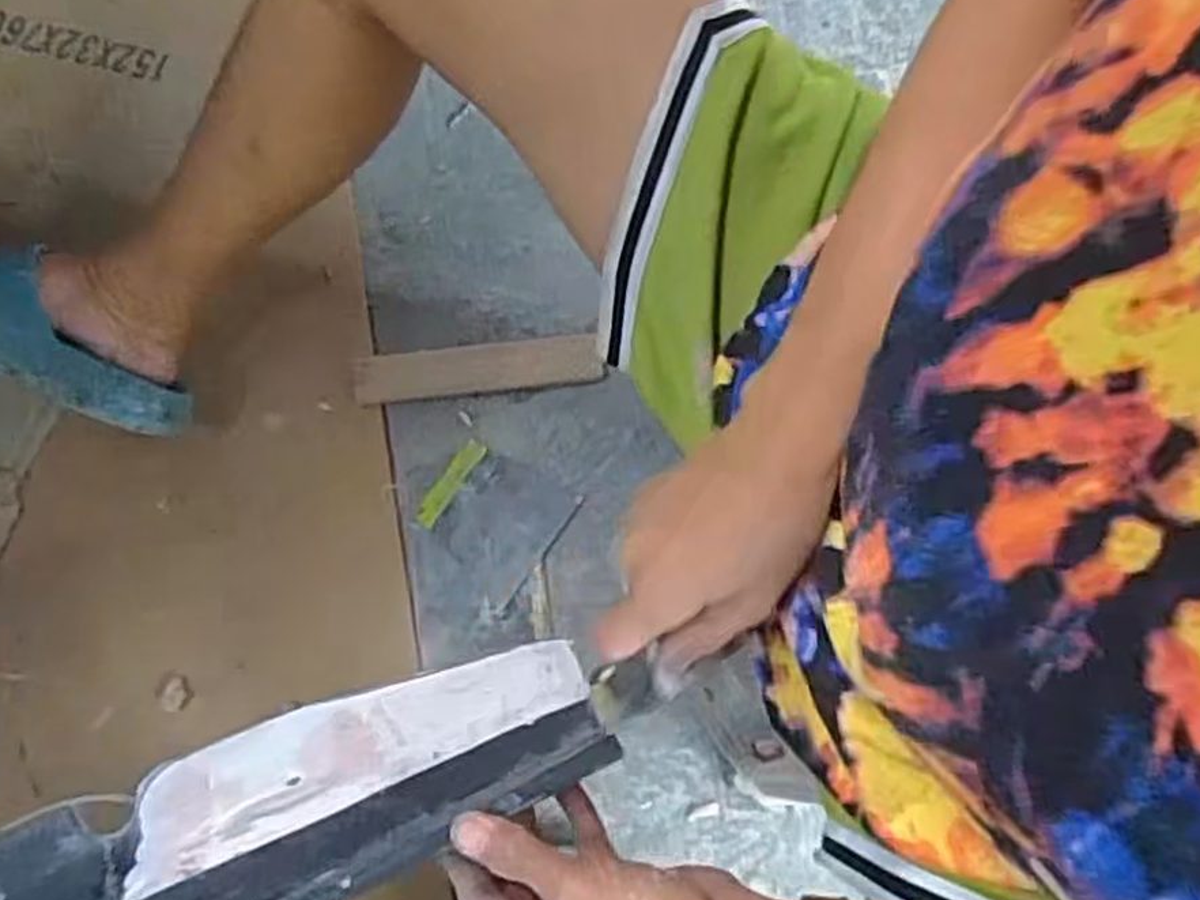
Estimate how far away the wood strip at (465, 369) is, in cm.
76.7
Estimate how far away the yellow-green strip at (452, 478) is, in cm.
74.8
